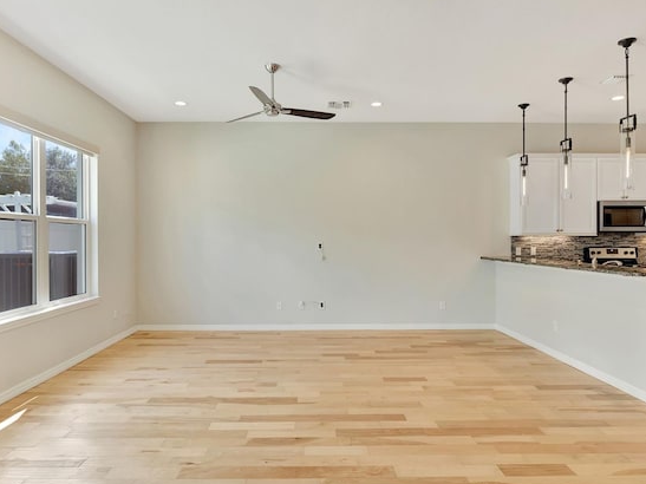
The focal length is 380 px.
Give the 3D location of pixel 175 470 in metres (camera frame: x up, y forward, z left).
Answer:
(-1.34, 2.23, 0.87)

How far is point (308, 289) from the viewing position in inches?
222

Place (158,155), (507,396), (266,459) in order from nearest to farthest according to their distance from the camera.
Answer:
1. (266,459)
2. (507,396)
3. (158,155)

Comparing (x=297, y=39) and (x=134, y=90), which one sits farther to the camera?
(x=134, y=90)

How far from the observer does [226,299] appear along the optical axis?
220 inches

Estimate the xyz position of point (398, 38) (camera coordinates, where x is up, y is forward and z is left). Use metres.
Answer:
(1.69, 3.19, -0.62)

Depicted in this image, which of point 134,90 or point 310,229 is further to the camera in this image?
point 310,229

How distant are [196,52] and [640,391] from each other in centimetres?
479

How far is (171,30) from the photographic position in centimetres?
302

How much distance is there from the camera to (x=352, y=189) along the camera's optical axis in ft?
18.5

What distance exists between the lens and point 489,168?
570cm

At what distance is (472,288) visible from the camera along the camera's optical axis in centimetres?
571

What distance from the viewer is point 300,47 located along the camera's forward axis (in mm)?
3307

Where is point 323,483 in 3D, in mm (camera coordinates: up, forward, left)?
(-1338, 2126, 2)

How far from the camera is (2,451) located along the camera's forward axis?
239 cm

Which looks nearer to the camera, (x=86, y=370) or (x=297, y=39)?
(x=297, y=39)

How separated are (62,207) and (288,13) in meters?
3.14

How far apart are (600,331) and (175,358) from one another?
14.4 feet

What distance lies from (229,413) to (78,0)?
10.5 feet

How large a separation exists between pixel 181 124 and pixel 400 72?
3325mm

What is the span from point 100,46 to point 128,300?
10.9 ft

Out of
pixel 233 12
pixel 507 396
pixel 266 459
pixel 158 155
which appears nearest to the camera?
pixel 266 459

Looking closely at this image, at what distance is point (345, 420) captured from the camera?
9.34 feet
